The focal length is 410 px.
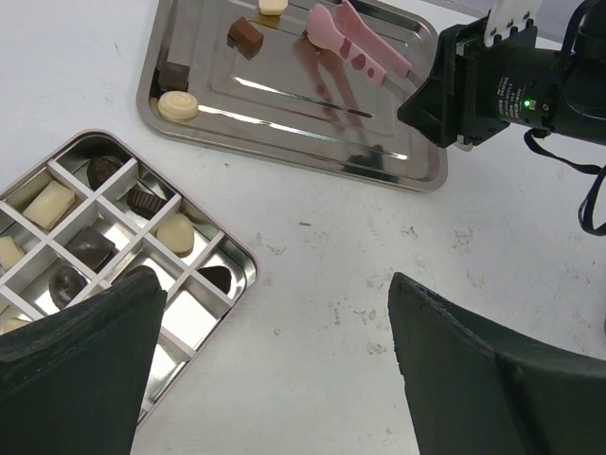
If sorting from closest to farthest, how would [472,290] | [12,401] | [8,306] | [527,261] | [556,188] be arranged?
[12,401] < [8,306] < [472,290] < [527,261] < [556,188]

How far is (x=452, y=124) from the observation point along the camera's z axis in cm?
36.4

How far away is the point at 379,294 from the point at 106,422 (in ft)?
1.123

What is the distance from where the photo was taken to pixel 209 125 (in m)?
0.411

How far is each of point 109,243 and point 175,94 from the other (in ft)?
0.536

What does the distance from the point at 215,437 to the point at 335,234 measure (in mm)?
216

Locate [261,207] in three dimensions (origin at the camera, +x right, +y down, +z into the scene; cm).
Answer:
(-4.1, -2.0, 40.3)

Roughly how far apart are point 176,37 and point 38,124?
0.168 meters

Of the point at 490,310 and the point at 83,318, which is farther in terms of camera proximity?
the point at 490,310

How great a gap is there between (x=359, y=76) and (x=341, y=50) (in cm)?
6.2

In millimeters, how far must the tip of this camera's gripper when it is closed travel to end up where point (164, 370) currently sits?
219

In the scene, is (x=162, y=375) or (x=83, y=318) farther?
(x=162, y=375)

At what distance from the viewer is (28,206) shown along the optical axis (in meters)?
0.296

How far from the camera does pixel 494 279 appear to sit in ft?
1.558

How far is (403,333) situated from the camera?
0.424 feet

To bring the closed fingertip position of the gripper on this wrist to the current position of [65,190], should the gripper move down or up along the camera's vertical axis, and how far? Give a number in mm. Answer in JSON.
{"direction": "up", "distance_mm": 48}

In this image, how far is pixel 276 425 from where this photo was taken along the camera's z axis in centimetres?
34.6

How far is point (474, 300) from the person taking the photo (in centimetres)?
45.6

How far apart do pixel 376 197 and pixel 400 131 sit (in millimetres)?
97

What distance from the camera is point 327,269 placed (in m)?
0.407

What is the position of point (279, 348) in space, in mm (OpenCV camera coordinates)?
(-21, 109, 367)

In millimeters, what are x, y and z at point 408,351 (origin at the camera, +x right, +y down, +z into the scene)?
(32, 37, 125)

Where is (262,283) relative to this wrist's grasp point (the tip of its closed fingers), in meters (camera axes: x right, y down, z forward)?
(-0.026, 0.034, 0.232)

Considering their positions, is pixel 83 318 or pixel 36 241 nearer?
pixel 83 318

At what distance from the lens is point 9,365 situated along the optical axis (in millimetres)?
66

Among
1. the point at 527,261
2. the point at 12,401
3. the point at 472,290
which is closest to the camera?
the point at 12,401

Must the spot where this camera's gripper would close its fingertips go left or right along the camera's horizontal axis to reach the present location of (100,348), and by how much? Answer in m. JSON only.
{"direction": "left", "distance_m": 0.038}
